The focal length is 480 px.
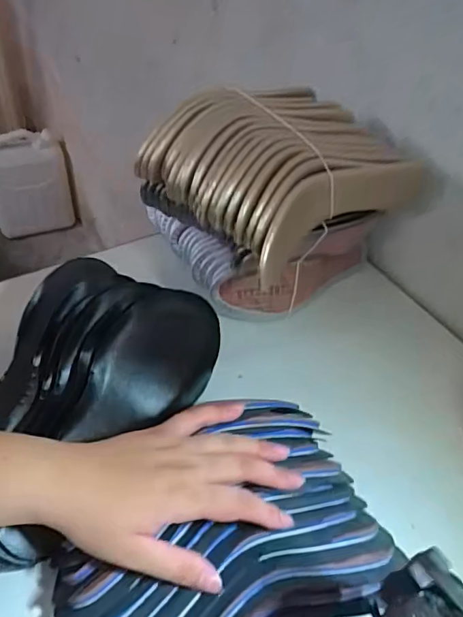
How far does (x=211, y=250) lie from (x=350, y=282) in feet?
0.58

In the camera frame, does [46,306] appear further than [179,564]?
Yes

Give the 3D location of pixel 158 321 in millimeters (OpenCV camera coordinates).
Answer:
(-64, 12, 420)

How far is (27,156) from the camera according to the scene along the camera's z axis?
61.29 inches

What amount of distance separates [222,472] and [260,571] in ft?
0.23

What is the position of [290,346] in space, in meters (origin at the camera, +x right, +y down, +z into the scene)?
(0.064, 0.041, 0.523)

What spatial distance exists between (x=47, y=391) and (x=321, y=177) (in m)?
0.30

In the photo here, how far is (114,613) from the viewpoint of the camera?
0.30 metres

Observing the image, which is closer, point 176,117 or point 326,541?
point 326,541

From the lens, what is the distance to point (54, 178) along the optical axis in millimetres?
1579

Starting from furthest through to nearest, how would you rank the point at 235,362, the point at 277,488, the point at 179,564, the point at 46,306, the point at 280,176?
1. the point at 235,362
2. the point at 46,306
3. the point at 280,176
4. the point at 277,488
5. the point at 179,564

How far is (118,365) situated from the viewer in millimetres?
410

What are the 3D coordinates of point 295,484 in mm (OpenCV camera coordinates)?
(46, 127, 346)

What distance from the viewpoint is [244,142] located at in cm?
41.2

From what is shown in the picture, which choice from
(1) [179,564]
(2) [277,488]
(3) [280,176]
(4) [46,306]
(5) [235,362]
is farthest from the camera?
(5) [235,362]

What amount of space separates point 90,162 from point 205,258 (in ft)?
4.19

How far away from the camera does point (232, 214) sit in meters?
0.40

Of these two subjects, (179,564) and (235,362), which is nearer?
(179,564)

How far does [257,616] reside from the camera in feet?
1.02

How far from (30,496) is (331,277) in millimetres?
397

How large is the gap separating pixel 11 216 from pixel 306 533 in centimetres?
166.0

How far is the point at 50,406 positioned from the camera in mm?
398

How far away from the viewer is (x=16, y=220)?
1.70 m
